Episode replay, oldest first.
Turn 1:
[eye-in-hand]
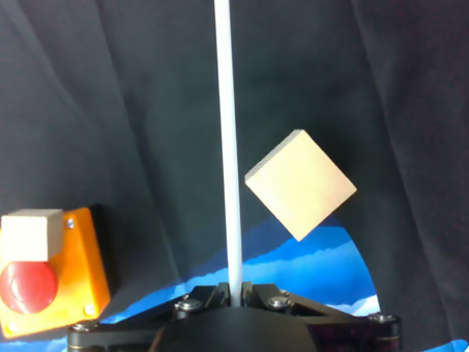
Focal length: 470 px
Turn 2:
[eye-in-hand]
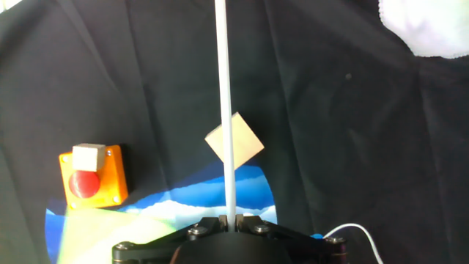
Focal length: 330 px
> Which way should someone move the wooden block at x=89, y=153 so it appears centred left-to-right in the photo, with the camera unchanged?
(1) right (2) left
(1)
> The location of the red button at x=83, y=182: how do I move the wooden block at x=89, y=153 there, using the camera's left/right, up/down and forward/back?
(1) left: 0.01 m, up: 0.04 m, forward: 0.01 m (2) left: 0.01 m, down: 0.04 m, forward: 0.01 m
(2)
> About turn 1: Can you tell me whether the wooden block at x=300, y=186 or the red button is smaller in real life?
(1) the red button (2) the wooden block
(1)
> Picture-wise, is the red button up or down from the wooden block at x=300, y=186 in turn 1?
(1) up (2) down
(2)
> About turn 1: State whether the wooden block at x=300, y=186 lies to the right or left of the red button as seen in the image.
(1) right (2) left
(1)
